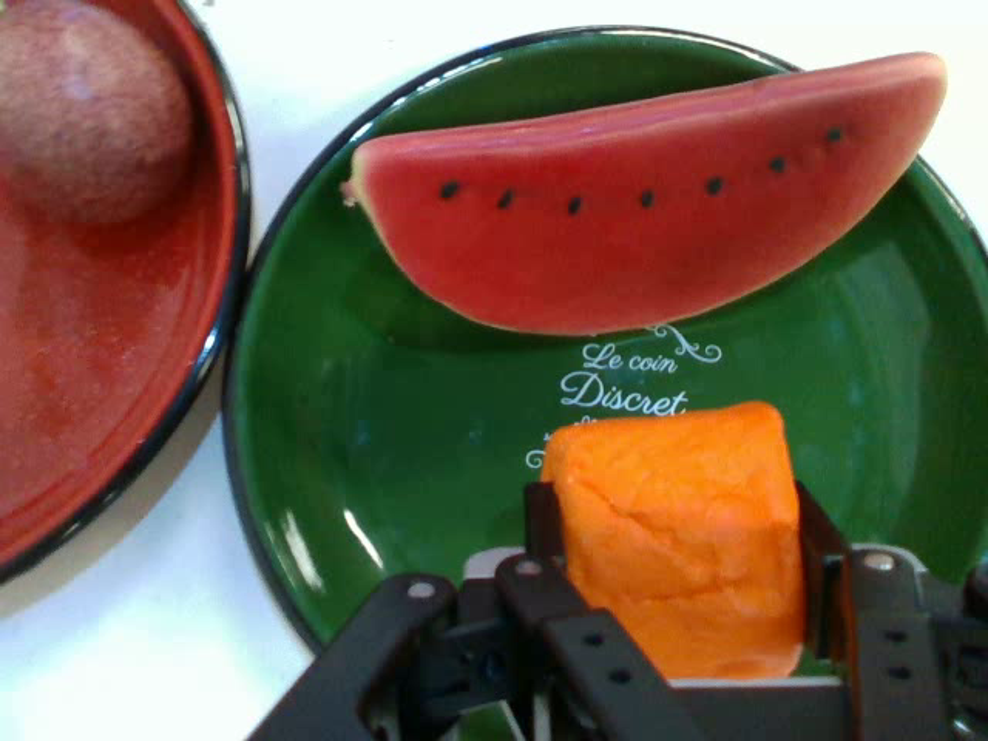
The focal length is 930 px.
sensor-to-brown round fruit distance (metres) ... 0.269
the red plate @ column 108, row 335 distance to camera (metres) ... 0.306
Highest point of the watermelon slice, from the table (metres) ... 0.087
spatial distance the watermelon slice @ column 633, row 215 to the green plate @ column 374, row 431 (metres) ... 0.106
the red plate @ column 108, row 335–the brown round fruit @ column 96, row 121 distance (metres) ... 0.072
